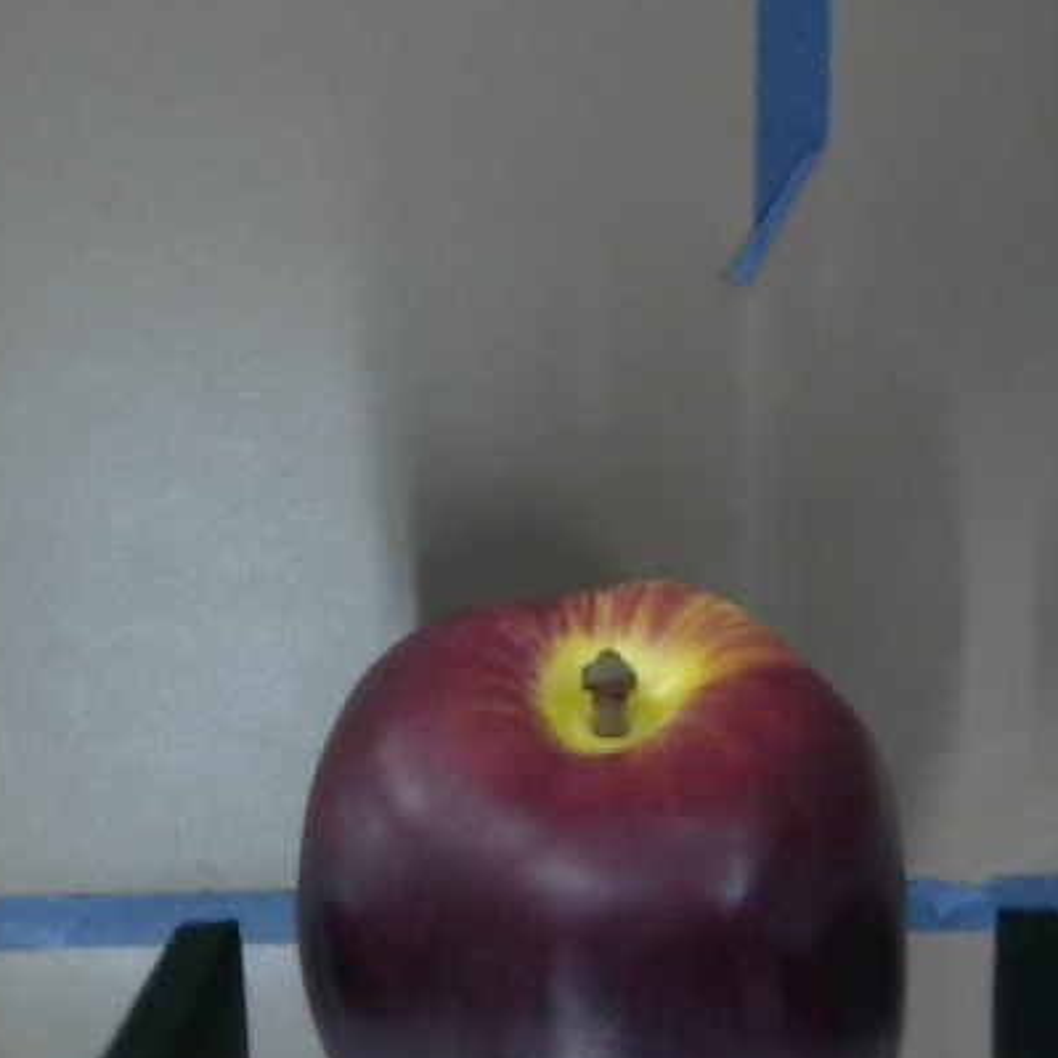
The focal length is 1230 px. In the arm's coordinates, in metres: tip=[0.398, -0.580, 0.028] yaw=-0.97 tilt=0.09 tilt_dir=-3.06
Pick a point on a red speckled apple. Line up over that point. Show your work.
Red speckled apple: at (600, 894)
Going straight down, the gripper lands at: (610, 942)
Gap right in the image ≈ -0.002 m
Gap up in the image ≈ 0.021 m
Image right, in the arm's axes = (cos(yaw), sin(yaw)) = (cos(-0.97), sin(-0.97)) = (0.565, -0.825)
Image up, in the arm's axes = (-sin(yaw), cos(yaw)) = (0.825, 0.565)
Move = gap right * image right + gap up * image up = -0.002 * (0.565, -0.825) + 0.021 * (0.825, 0.565) = (0.016, 0.014) m
New position = tip + move = (0.398, -0.580) + (0.016, 0.014) = (0.414, -0.566) m
Length of the move = sqrt(0.016^2 + 0.014^2) = 0.021 m
Lined up to begin with (within 0.02 m)? 0.021 >= 0.02, so no
